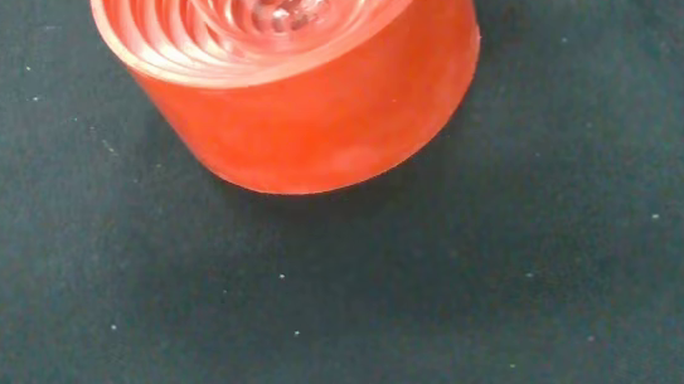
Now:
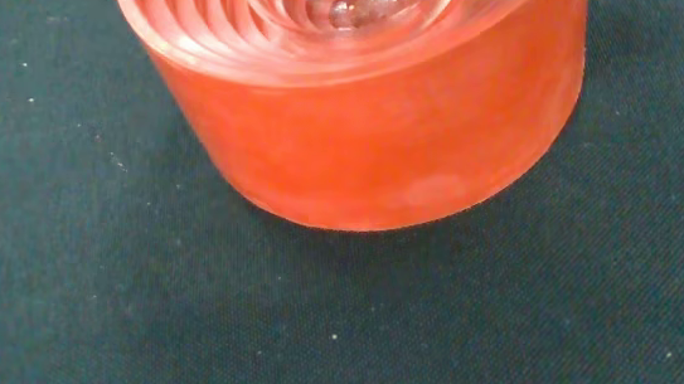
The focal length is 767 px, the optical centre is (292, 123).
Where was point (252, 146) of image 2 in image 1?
[209, 133]
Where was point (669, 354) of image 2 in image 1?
[529, 274]
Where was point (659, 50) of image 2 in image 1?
[538, 36]
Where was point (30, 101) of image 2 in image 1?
[35, 100]
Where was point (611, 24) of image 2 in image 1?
[502, 16]
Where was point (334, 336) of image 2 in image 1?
[282, 276]
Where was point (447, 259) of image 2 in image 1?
[368, 212]
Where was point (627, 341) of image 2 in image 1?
[498, 266]
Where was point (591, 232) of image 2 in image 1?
[476, 185]
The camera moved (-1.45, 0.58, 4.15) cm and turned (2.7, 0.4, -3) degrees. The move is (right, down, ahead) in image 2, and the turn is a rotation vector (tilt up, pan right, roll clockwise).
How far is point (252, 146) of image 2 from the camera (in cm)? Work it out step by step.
Same point in image 1: (209, 133)
Lens distortion: small
With the camera's turn undone = (209, 133) rotated by (-2.7, -0.4, 3) degrees = (202, 165)
Disparity in x = 202 - 252 = -50 px
Pixels from centre = 202 - 292 = -90 px
Depth = (focal length * move right - pixels from centre * move ahead) / disparity = (767 * (-1.45) - (-90) * 4.15) / (-50) = (-1112.15 - (-373.5)) / (-50) = -738.65 / (-50) = 14.8 cm
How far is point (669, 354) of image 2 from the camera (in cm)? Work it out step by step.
Same point in image 1: (529, 274)
Lens distortion: small
With the camera's turn undone = (529, 274) rotated by (-2.7, -0.4, 3) degrees = (516, 324)
Disparity in x = 516 - 669 = -153 px
Pixels from centre = 516 - 292 = 224 px
Depth = (focal length * move right - pixels from centre * move ahead) / disparity = (767 * (-1.45) - 224 * 4.15) / (-153) = (-1112.15 - 929.6) / (-153) = -2041.75 / (-153) = 13.3 cm
